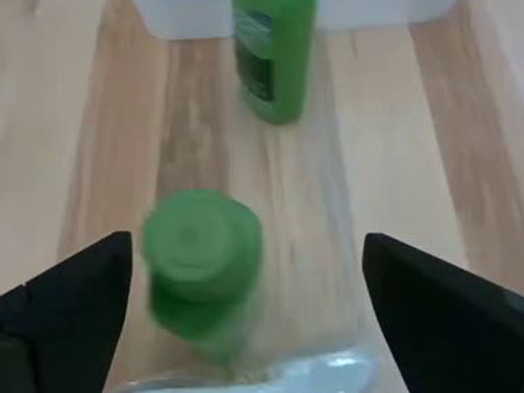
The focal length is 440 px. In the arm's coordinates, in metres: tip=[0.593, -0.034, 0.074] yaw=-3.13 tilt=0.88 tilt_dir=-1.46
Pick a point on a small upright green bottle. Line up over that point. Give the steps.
Small upright green bottle: pixel (200, 258)
Going straight down, the gripper lands at: (255, 316)
Offset right in the image ≈ -0.010 m
Offset up in the image ≈ -0.008 m (measured parallel to the ground, though from here the point appears above the landing spot)
Image right, in the arm's axes = (cos(yaw), sin(yaw)) = (cos(-3.13), sin(-3.13)) = (-1.000, -0.012)
Image up, in the arm's axes = (-sin(yaw), cos(yaw)) = (0.012, -1.000)
Move = offset right * image right + offset up * image up = -0.010 * (-1.000, -0.012) + (-0.008) * (0.012, -1.000) = (0.010, 0.008) m
New position = tip + move = (0.593, -0.034) + (0.010, 0.008) = (0.603, -0.026) m
Distance to move = sqrt(0.010^2 + 0.008^2) = 0.013 m
Lined up to begin with (within 0.02 m)? 0.013 < 0.02, so yes
